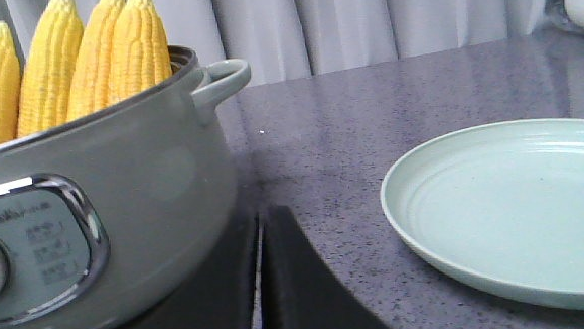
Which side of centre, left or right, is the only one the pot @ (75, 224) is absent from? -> Right.
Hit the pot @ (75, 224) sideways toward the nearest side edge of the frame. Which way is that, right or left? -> Left.
